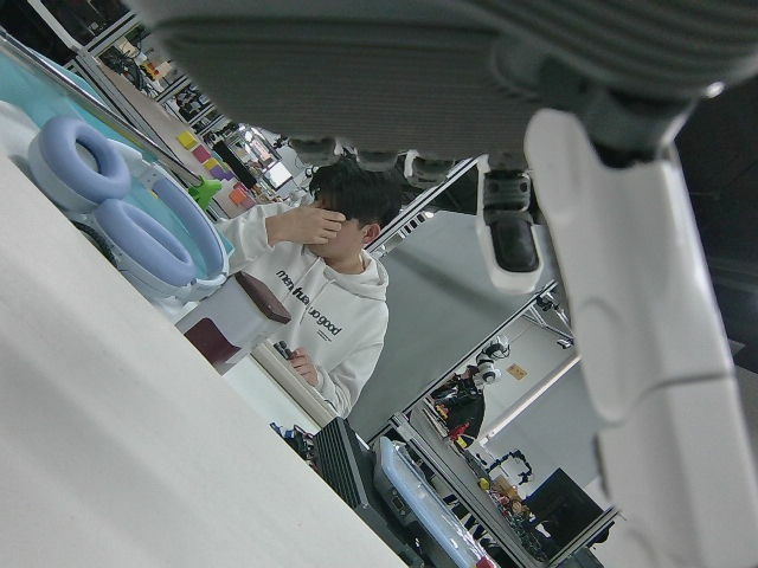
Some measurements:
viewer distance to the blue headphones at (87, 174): 43.9 cm
